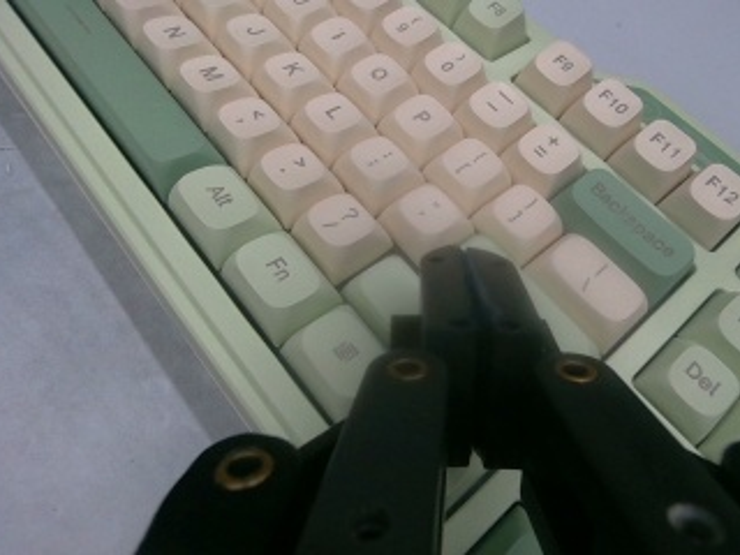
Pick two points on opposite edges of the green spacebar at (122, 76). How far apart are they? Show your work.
True size ≈ 1.7 cm
Edges: (89, 103), (142, 61)
Size in pixels = √((142 − 89)² + (103 − 61)²) = 68 px
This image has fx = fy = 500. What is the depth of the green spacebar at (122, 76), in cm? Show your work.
Depth = focal length × true size ÷ size in pixels = 500 × 1.7 ÷ 68 = 12.5 cm
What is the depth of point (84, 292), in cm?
12.6
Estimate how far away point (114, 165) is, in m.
0.12
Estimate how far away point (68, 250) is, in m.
0.13
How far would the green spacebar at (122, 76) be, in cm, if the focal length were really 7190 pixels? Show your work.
Depth = focal length × true size ÷ size in pixels = 7190 × 1.7 ÷ 68 = 179.8 cm
